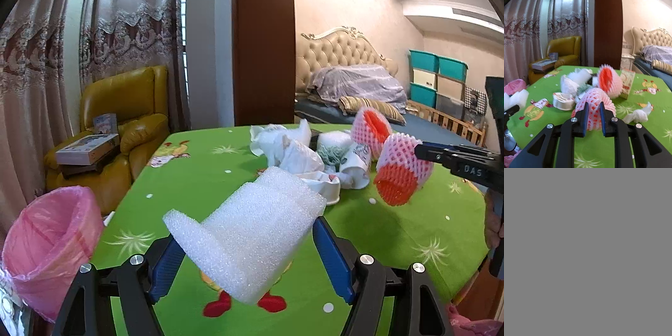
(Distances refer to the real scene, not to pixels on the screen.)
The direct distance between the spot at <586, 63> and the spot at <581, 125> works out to 1845 mm.
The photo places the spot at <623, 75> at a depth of 263 mm.
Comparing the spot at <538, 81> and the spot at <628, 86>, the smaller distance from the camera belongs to the spot at <628, 86>.
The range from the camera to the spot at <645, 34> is 1225 mm.
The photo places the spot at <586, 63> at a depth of 1841 mm.
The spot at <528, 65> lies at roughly 1275 mm from the camera.
